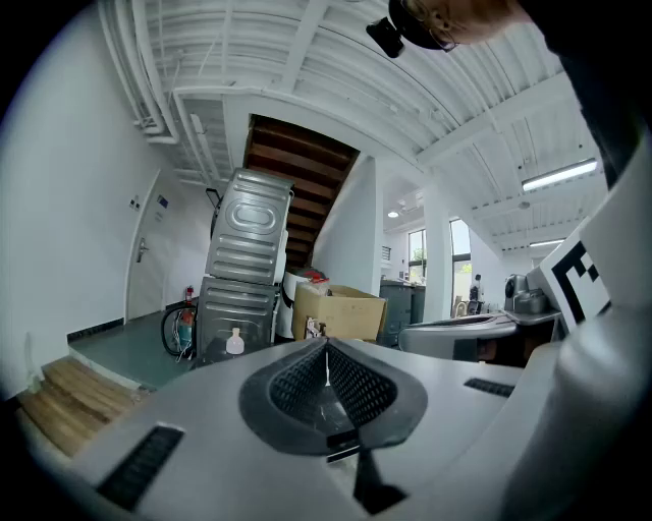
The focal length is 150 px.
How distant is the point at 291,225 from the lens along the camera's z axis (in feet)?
7.86

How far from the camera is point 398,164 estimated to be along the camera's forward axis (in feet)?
5.08

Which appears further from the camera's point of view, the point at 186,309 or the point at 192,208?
the point at 192,208

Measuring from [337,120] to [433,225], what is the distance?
1.57 metres

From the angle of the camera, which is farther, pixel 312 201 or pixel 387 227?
pixel 387 227

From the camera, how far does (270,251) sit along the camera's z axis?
3.415 feet

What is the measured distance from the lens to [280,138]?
54.84 inches

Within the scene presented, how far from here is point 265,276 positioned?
1.01 metres

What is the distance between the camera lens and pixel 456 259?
3928mm

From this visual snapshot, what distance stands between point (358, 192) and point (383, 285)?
1.14 meters

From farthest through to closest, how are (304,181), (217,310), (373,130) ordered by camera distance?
(304,181) → (373,130) → (217,310)

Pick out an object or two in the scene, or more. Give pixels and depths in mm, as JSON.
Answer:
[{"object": "bottle", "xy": [234, 341], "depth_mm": 561}]

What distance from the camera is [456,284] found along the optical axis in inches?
150.51

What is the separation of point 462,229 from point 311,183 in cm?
478.6

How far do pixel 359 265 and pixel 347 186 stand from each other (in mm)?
1164

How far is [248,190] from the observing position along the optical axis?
1.00 meters

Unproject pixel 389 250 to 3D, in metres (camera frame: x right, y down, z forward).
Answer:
(1.470, -0.247, 3.402)

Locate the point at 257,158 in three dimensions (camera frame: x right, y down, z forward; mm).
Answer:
(-808, -1217, 1521)
